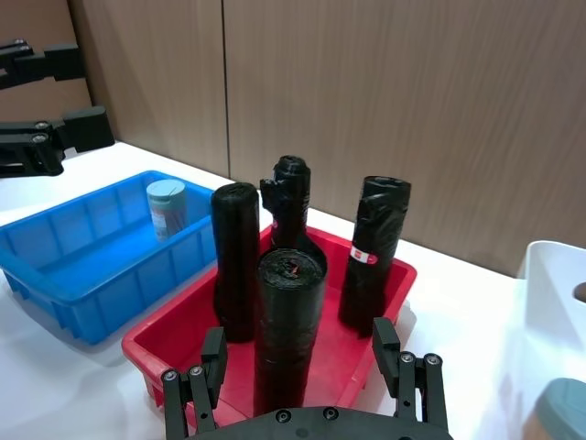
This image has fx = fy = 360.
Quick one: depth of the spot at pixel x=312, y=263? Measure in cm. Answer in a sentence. I'd estimate 22.9 centimetres.
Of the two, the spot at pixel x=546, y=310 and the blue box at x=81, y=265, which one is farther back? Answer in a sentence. The blue box at x=81, y=265 is the farther one.
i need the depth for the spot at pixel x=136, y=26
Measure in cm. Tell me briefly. Maybe 65.8 centimetres.
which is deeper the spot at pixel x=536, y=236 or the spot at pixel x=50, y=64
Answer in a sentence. The spot at pixel x=536, y=236, it's more distant.
